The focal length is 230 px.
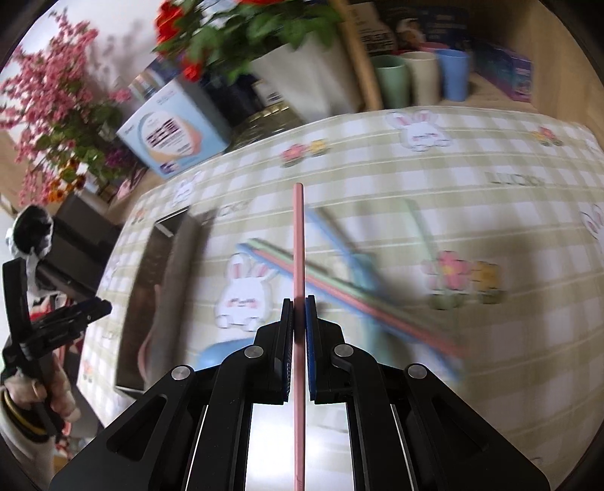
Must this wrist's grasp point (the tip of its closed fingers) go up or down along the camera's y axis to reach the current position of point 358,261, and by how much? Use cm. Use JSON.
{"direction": "up", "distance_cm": 2.8}

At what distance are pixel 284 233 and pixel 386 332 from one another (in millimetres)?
157

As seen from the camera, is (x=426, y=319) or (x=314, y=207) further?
(x=314, y=207)

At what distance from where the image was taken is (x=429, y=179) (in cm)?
22.6

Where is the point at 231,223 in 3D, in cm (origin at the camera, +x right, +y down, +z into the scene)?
(-9.4, -3.8, 31.8)

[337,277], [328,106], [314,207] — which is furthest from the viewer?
[328,106]

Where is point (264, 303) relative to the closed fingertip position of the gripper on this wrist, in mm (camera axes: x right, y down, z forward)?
(-35, 17, 102)

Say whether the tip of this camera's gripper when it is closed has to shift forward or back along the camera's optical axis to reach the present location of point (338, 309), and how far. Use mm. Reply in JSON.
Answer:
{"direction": "forward", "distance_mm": 69}

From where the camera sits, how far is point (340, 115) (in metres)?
0.34

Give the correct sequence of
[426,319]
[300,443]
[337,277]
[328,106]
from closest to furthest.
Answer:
[300,443]
[426,319]
[337,277]
[328,106]

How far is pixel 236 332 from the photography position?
0.740ft

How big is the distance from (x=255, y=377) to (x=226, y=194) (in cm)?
33.9

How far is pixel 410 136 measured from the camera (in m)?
0.27

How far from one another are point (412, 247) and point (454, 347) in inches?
3.89

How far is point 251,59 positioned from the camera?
256 mm

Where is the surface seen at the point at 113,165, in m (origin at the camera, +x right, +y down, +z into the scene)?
(-0.806, -0.372, 0.732)

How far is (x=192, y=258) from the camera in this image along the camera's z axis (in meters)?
0.31

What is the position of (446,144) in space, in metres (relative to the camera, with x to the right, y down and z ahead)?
(0.197, -0.141, 0.241)

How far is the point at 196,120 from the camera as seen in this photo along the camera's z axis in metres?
0.45

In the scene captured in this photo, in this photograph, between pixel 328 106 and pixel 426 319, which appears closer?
pixel 426 319

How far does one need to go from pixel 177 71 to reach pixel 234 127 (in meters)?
0.24

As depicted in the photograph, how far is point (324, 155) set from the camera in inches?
12.39

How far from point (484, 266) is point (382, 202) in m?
0.13

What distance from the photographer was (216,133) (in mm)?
489

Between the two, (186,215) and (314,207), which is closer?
(314,207)

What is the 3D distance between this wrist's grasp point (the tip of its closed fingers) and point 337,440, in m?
0.12

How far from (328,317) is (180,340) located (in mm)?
188
